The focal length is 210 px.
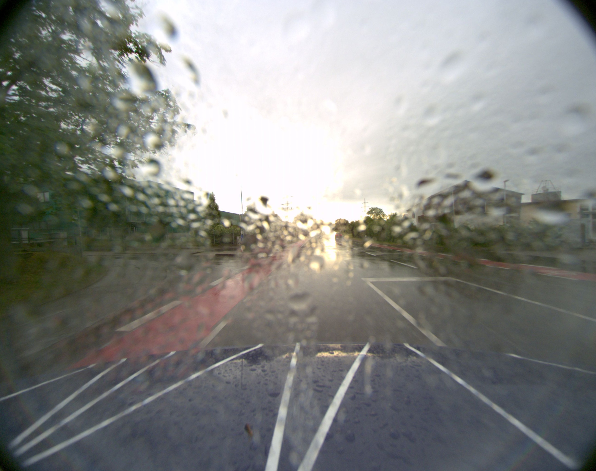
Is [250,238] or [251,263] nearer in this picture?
[251,263]

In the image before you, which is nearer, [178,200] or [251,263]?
[251,263]

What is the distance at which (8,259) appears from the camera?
5683 millimetres

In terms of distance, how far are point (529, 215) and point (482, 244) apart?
14.7 meters

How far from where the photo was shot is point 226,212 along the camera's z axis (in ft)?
180

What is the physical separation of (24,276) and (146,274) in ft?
10.7

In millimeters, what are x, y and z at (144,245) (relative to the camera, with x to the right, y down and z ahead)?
(-17512, 825, 23623)

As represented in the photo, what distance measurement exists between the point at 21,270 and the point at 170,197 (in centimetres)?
2730

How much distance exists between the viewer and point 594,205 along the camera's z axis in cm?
2686

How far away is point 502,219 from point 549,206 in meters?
5.18

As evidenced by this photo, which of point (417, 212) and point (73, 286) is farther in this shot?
point (417, 212)

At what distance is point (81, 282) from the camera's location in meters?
6.81

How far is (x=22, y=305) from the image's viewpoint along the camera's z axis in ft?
15.5

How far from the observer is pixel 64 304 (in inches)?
198

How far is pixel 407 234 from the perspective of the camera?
25.7 m

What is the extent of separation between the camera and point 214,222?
2915 cm

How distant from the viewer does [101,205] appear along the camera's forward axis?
7.07 meters

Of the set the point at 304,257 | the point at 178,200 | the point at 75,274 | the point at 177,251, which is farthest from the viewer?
the point at 178,200

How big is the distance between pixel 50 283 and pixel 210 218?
77.6ft

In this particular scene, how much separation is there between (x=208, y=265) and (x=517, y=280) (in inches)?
1013

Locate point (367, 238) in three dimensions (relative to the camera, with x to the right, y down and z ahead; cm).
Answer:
(1364, 4, 4204)

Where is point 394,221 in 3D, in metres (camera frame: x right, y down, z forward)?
(13.14, -2.22, 28.89)

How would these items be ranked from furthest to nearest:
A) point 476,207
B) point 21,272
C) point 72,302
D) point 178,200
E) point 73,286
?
point 178,200
point 476,207
point 21,272
point 73,286
point 72,302
